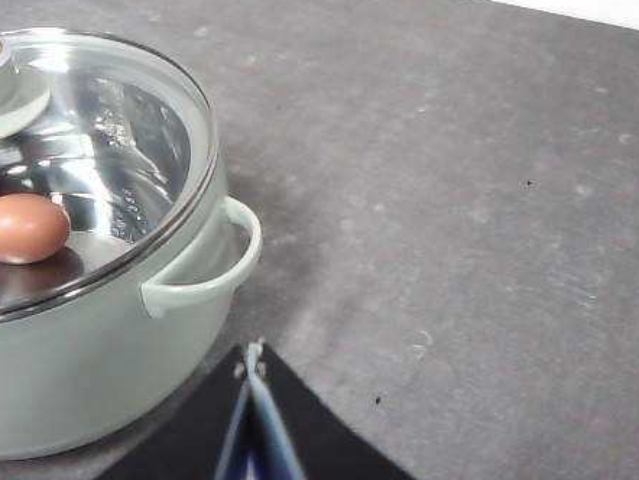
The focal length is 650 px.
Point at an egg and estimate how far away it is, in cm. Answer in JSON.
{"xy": [16, 229], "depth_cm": 38.9}
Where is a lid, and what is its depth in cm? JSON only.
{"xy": [90, 122], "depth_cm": 42.8}
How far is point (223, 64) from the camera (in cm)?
65.7
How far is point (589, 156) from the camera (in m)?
0.53
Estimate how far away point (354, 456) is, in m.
0.09
